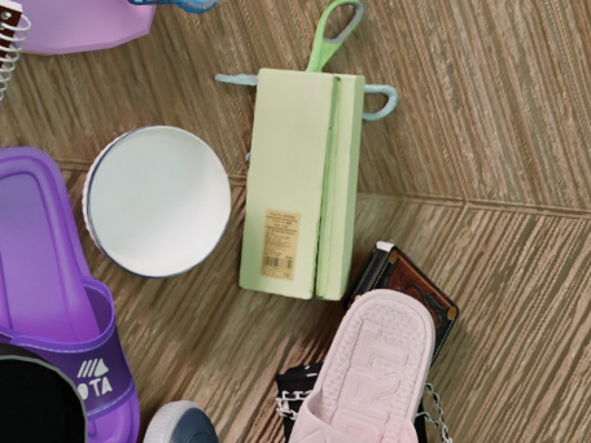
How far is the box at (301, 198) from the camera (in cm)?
99.5
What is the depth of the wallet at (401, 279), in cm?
102.1
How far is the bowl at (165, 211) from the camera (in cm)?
93.8
